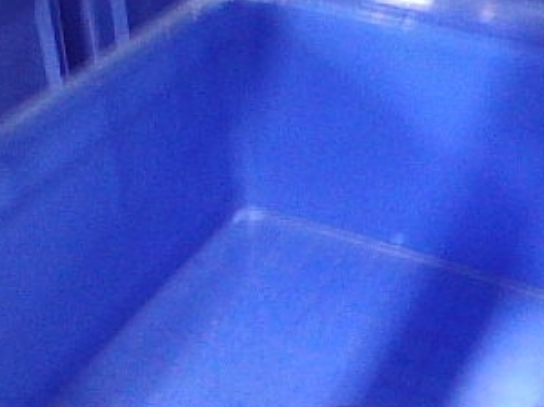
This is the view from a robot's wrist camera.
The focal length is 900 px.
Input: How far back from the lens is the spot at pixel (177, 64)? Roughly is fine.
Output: 0.46m
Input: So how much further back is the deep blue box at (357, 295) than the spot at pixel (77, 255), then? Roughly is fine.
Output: 0.10m
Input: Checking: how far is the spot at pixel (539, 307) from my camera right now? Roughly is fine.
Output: 0.51m
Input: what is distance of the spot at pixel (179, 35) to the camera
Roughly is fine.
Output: 0.46m
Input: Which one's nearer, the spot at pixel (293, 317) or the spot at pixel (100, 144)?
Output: the spot at pixel (100, 144)
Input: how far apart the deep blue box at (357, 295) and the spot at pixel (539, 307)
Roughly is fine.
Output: 0.10m
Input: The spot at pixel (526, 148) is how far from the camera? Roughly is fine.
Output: 0.48m
